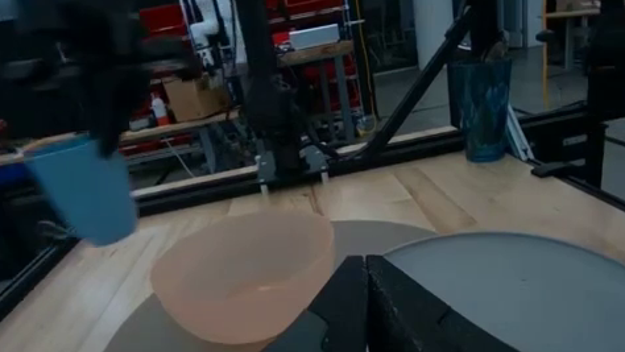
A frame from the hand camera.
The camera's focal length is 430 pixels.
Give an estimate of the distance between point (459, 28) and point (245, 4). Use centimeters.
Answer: Estimated: 34.4 cm.
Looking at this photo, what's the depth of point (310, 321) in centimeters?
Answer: Close to 6.9 cm.
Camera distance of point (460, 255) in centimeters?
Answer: About 43.6 cm.
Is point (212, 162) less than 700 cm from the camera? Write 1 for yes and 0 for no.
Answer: 1
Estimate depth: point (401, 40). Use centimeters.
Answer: Estimated at 500.5 cm.
